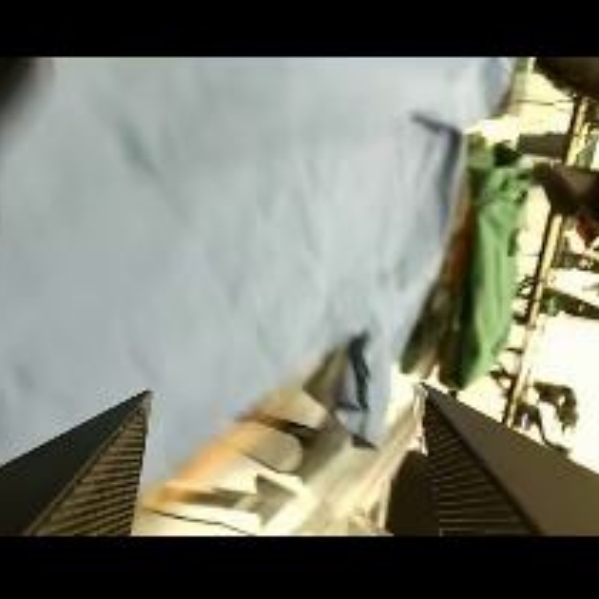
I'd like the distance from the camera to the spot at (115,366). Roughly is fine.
Around 0.31 meters.
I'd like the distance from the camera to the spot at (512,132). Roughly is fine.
Around 1.11 meters.
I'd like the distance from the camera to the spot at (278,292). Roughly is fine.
Around 0.45 meters.
